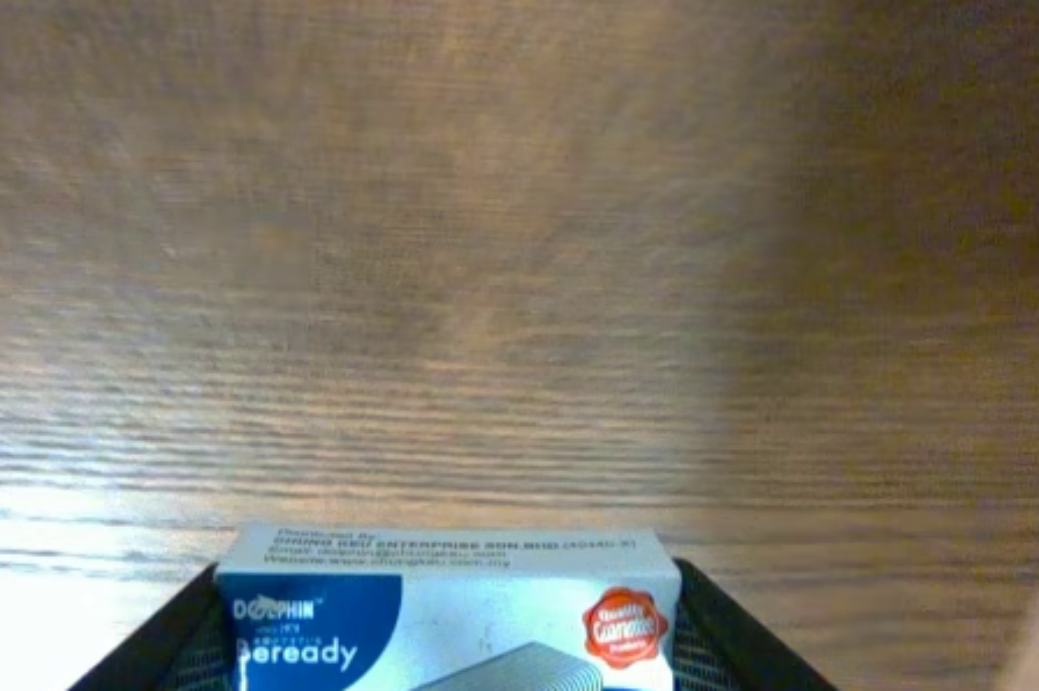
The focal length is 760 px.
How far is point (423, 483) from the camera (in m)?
0.141
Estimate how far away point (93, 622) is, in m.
0.151
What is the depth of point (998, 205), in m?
0.124
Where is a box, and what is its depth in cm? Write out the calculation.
Pixel: (460, 641)
Endpoints: (233, 636), (671, 636)
Apparent size = 671 − 233 = 438 px
True size ≈ 4.8 cm
Distance = focal length × true size / apparent size = 760 × 4.8 / 438 = 8.3 cm
